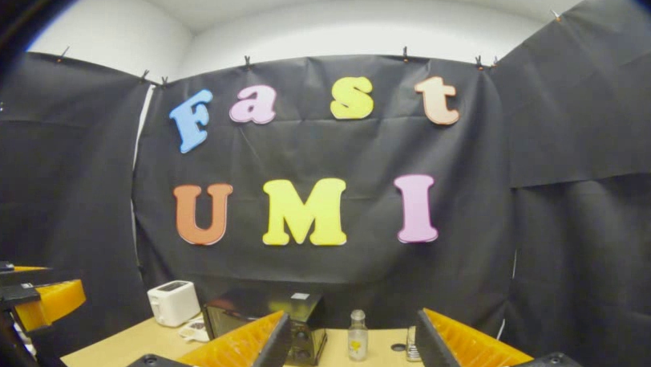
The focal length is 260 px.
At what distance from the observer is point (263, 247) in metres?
1.057

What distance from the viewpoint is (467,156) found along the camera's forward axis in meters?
1.020

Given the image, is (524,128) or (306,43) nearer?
(524,128)

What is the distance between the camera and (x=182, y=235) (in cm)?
111.1

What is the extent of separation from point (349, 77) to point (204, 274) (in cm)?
131.9

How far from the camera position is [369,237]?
39.68 inches

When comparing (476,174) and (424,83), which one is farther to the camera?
(424,83)

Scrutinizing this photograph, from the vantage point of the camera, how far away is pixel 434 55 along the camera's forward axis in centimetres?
123.4

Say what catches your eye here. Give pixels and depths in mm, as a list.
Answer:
- oven (303, 330): 570 mm

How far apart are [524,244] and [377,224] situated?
25.00 inches

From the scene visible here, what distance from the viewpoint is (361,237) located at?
3.331 ft

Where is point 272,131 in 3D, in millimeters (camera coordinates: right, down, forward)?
(-252, -282, 1176)

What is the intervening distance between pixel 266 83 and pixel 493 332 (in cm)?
178.3

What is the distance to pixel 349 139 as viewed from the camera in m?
1.147

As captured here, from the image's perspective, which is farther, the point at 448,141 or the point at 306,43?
the point at 306,43

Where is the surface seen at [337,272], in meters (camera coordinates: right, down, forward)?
(0.044, 0.411, 0.992)

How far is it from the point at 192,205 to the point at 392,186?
3.074 feet

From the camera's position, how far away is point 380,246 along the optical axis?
98.8 centimetres
